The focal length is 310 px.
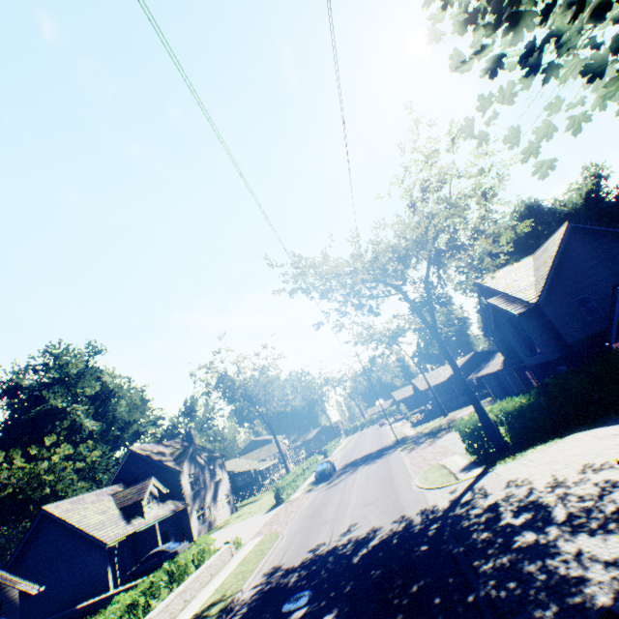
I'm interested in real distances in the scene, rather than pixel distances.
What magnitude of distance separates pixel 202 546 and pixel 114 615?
652 centimetres

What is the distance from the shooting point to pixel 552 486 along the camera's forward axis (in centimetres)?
1091

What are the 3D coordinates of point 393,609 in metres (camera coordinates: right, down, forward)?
(2.17, 7.78, 8.02)

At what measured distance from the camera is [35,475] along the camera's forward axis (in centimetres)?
4162

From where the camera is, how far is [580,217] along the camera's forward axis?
46781mm

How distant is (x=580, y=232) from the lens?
913 inches

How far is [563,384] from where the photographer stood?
1772 cm

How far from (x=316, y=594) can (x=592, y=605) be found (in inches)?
319

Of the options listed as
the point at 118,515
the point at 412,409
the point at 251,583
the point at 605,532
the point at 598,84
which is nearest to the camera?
the point at 598,84

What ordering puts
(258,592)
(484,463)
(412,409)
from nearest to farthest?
(258,592) → (484,463) → (412,409)

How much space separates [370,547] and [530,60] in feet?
49.3

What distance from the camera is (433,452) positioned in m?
24.2

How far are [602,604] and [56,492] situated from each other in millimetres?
66334

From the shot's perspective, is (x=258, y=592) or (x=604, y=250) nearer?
(x=258, y=592)

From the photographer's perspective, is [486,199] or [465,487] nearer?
[465,487]

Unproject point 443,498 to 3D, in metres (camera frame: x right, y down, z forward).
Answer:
(6.06, 8.55, 14.00)

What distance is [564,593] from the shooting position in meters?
6.23

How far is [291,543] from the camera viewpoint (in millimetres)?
17234

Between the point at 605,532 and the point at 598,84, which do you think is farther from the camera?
the point at 605,532

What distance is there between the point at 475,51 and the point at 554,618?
31.3 ft

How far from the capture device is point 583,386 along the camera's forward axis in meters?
17.2

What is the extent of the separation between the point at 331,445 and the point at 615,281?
2183 inches

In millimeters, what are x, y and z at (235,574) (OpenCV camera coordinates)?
(-3771, 13481, 15773)
